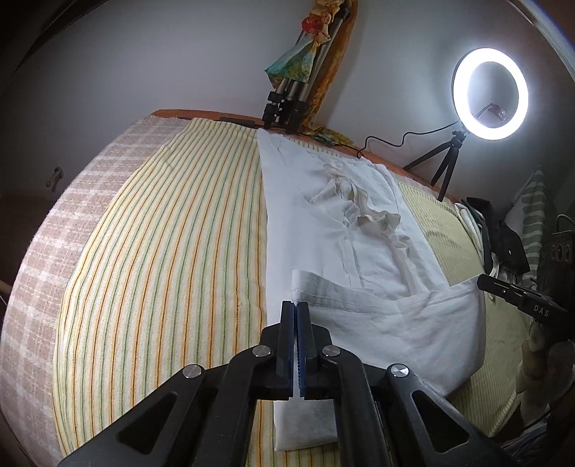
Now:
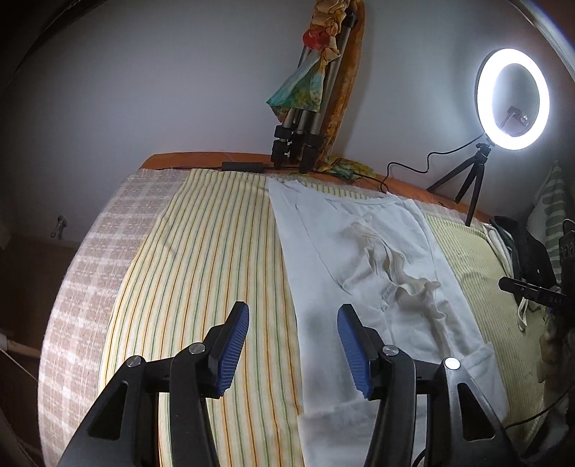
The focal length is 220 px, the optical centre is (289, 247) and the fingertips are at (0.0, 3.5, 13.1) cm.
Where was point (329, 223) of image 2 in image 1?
[304, 163]
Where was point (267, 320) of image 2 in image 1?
[241, 214]
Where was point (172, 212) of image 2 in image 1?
[174, 143]
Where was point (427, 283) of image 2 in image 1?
[387, 214]
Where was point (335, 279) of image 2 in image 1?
[304, 195]
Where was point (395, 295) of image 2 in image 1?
[358, 220]
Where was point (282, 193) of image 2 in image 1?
[268, 139]
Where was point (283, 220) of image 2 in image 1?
[266, 155]
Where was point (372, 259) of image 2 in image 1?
[338, 189]
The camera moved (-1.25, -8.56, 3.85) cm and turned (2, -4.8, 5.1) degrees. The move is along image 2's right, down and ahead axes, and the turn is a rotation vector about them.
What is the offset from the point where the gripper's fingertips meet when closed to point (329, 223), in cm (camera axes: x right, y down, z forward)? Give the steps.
Same point in image 1: (304, 163)
Lens distortion: too large to triangulate
Depth: about 27.5 cm
Right of the camera = (x - centre x) * depth / focal length = (329 - 289) * 27.5 / 220 = 5.0 cm
Down from the camera = (y - centre y) * depth / focal length = (223 - 247) * 27.5 / 220 = -3.0 cm
Offset = (right, down, depth) - fingertips = (5.0, -3.0, 27.5) - (0.0, 3.5, 13.1) = (5.0, -6.5, 14.4) cm
Would closing now pinch that exact spot? no
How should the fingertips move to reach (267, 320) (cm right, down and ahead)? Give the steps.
Same point in image 1: (241, 214)
Lens distortion: small
Corrected for the turn = (241, 214) rotated by (-2, 4.8, -5.1) degrees = (258, 226)
Parallax in y = 226 - 320 = -94 px
Pixels from centre = 226 - 247 = -21 px
Depth = (focal length * move down - pixels from centre * move ahead) / parallax = (220 * (-8.56) - (-21) * 3.85) / (-94) = (-1883.2 - (-80.85)) / (-94) = -1802.35 / (-94) = 19.2 cm
Right of the camera: about -2.1 cm
Down from the camera: about 6.6 cm
Offset = (right, down, depth) - fingertips = (-2.1, 6.6, 19.2) - (0.0, 3.5, 13.1) = (-2.1, 3.1, 6.1) cm
Would closing now pinch that exact spot? no
